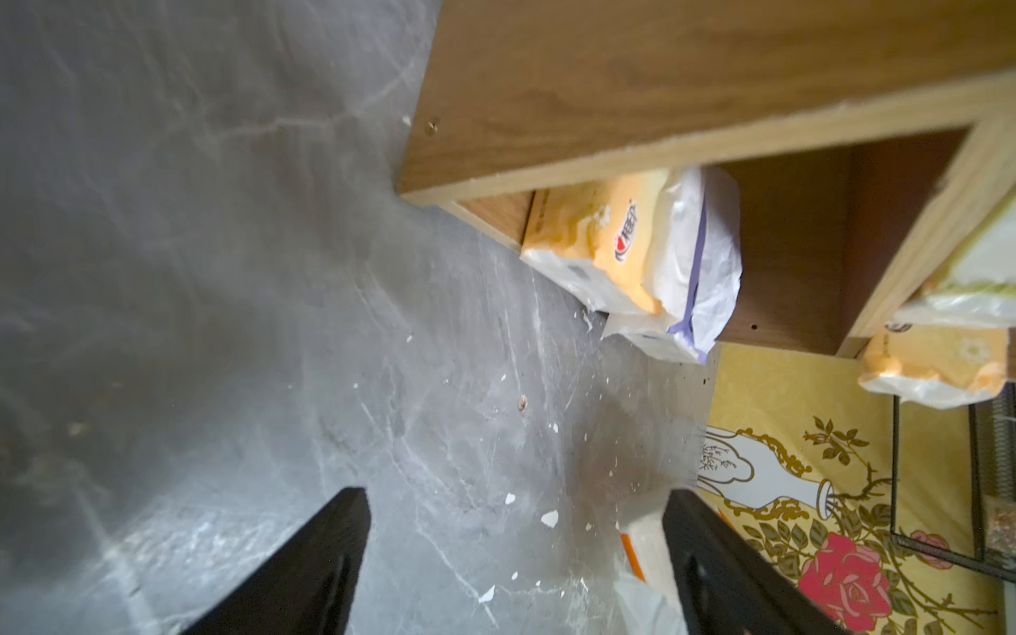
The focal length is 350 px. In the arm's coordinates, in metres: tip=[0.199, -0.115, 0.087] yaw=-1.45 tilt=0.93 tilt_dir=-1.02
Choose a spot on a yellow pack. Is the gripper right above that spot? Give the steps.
Yellow pack: at (600, 248)
Spot straight below the gripper: (356, 420)
Offset right in the picture ≈ 0.086 m
Offset up in the picture ≈ 0.066 m
Picture right, in the arm's axes = (cos(yaw), sin(yaw)) = (cos(-1.45), sin(-1.45)) = (0.121, -0.993)
Picture up, in the arm's axes = (-sin(yaw), cos(yaw)) = (0.993, 0.121)
Move = offset right * picture right + offset up * picture up = 0.086 * (0.121, -0.993) + 0.066 * (0.993, 0.121) = (0.076, -0.077) m
Target = tip + move = (0.199, -0.115) + (0.076, -0.077) = (0.275, -0.192) m
Distance to move = sqrt(0.076^2 + (-0.077)^2) = 0.108 m
Lined up (within 0.02 m)? 0.108 >= 0.02, so no
